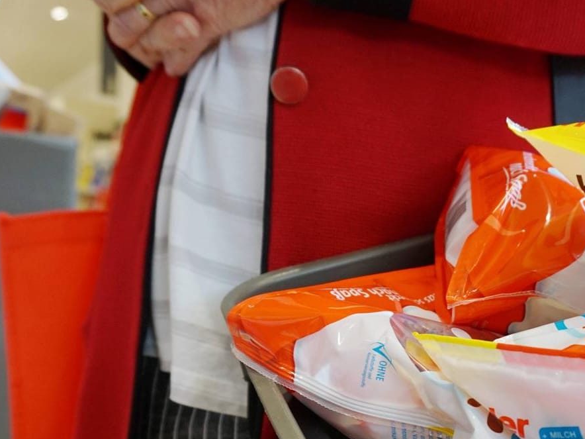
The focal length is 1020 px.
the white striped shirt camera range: 78 cm
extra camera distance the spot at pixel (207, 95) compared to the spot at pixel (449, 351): 26 cm
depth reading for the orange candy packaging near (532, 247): 65 cm
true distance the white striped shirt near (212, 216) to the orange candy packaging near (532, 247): 26 cm
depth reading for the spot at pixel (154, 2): 76 cm
